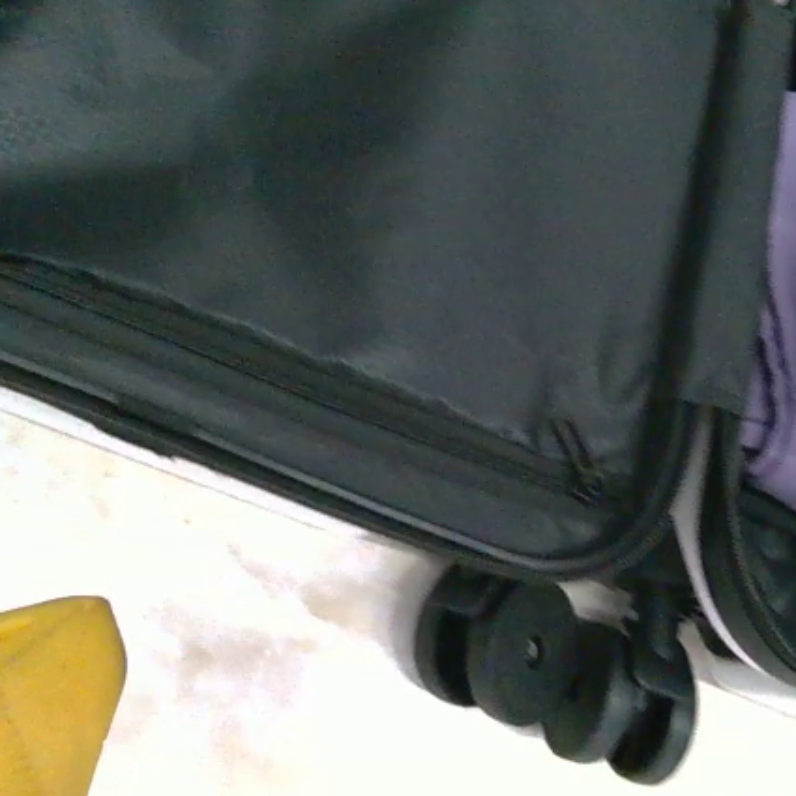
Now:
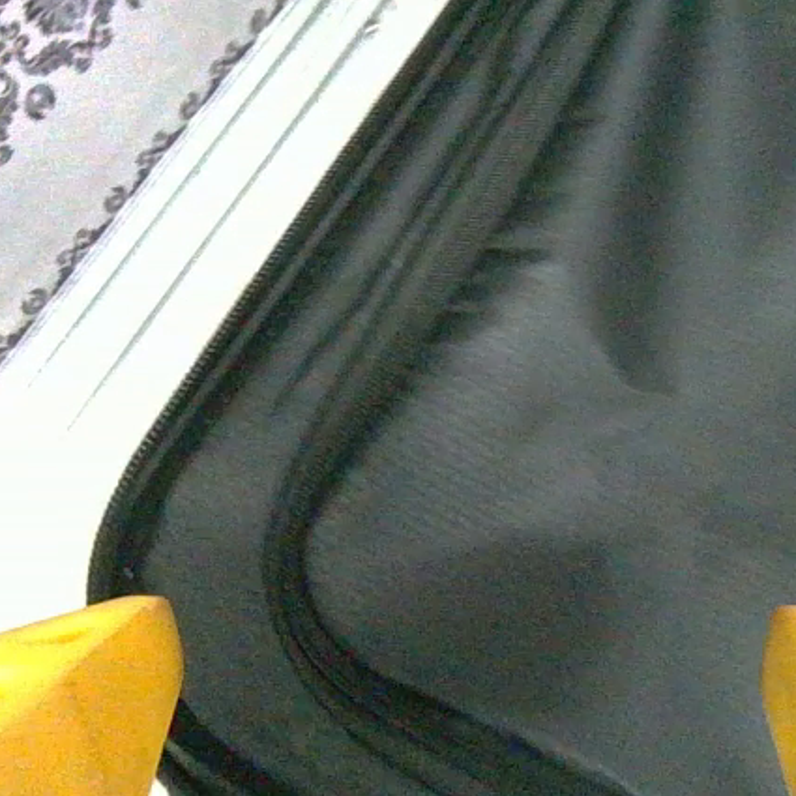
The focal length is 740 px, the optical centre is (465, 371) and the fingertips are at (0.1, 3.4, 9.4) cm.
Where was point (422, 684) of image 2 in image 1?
[6, 246]
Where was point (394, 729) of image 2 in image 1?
out of view
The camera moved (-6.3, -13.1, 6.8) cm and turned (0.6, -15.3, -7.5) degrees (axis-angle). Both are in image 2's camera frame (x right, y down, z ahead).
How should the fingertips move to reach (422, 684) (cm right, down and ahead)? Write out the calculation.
Same point in image 1: (6, 246)
Lens distortion: small
Without the rotation = (6, 246) rotated by (-0.6, 15.3, 7.5) degrees = (262, 227)
Disparity in y = 227 - 684 = -457 px
Pixels from centre = 227 - 371 = -144 px
Depth = (focal length * move down - pixels from centre * move ahead) / disparity = (740 * (-13.1) - (-144) * 6.8) / (-457) = (-9694 - (-979.2)) / (-457) = -8714.8 / (-457) = 19.1 cm
Right of the camera = (x - centre x) * depth / focal length = (422 - 465) * 19.1 / 740 = -1.1 cm
Down from the camera = (y - centre y) * depth / focal length = (684 - 371) * 19.1 / 740 = 8.1 cm
From the fingertips = (right, down, depth) - fingertips = (-1.1, 8.1, 19.1) - (0.1, 3.4, 9.4) = (-1.2, 4.7, 9.7) cm
Between the fingers? no
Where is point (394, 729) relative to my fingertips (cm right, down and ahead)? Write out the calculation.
Same point in image 1: out of view, so can't triangulate
Estimated depth ~ 17.8 cm
Right of the camera = (x - centre x) * depth / focal length = (394 - 465) * 17.8 / 740 = -1.7 cm
Down from the camera = (y - centre y) * depth / focal length = (729 - 371) * 17.8 / 740 = 8.6 cm
From the fingertips = (right, down, depth) - fingertips = (-1.7, 8.6, 17.8) - (0.1, 3.4, 9.4) = (-1.8, 5.2, 8.4) cm
Between the fingers? no
